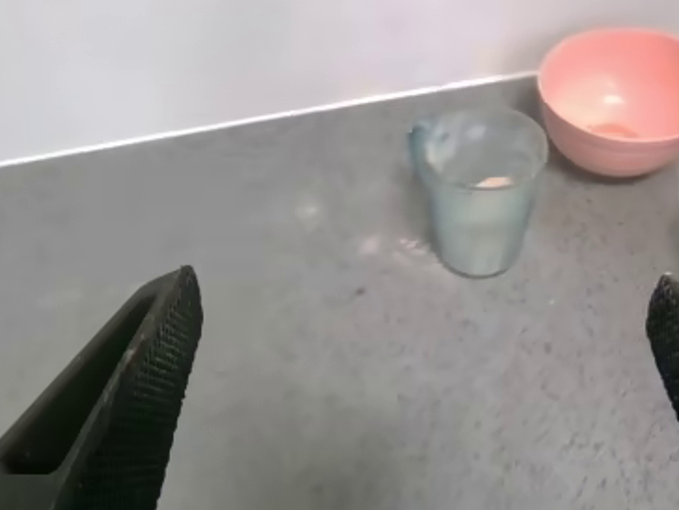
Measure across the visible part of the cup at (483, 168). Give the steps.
True span ≈ 11.8 cm
Edges: (469, 111), (508, 265)
Span in the image = √((508 - 469)² + (265 - 111)²) = 159 px
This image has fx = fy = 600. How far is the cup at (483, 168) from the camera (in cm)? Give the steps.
Depth = focal length × true span / span in the image = 600 × 11.8 / 159 = 44.5 cm
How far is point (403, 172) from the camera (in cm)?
55.6
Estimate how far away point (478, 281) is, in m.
0.483
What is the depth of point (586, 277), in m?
0.475
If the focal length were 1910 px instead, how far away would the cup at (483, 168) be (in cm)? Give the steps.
Depth = focal length × true span / span in the image = 1910 × 11.8 / 159 = 141.7 cm
